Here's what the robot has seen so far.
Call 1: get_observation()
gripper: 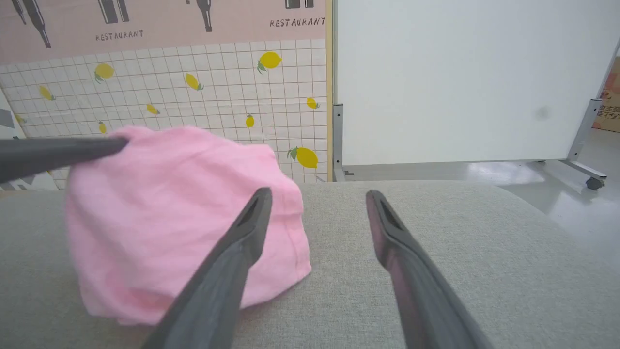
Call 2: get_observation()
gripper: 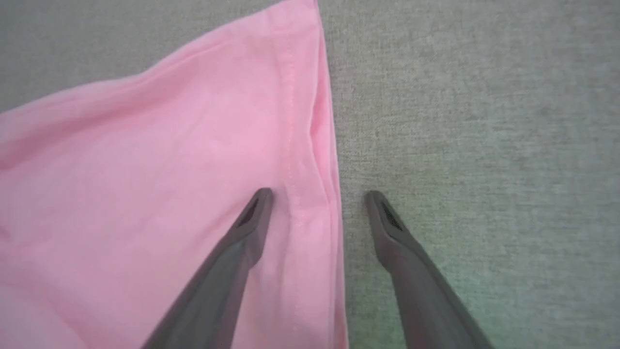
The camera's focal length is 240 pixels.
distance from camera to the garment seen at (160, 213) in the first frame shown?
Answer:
Approximately 16.2 centimetres
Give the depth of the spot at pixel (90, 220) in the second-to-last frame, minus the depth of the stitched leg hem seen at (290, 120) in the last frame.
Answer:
4.5 centimetres
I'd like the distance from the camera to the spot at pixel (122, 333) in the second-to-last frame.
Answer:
Approximately 20.2 centimetres
